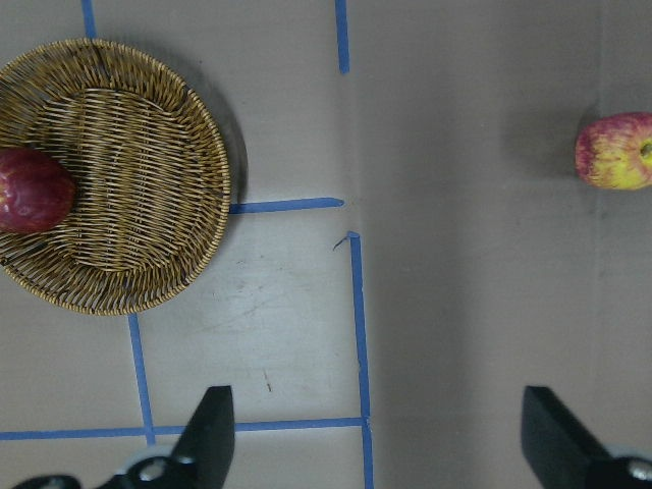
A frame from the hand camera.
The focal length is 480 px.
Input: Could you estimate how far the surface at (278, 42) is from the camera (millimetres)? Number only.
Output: 444
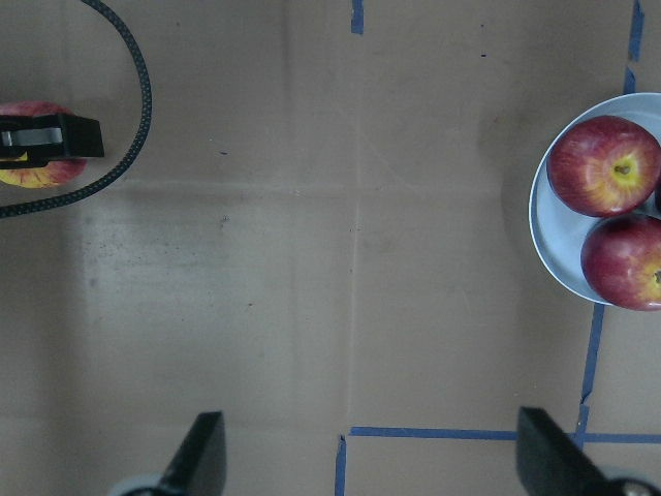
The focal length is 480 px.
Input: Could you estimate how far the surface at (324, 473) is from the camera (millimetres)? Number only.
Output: 489
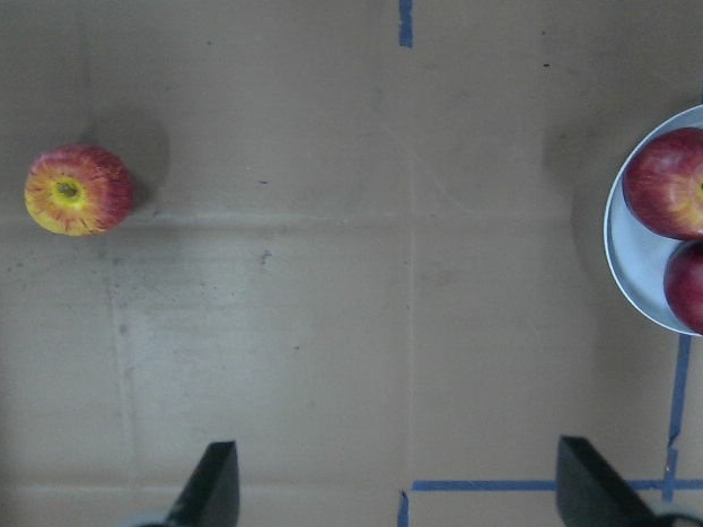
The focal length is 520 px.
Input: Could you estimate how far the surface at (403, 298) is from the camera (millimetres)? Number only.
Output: 441
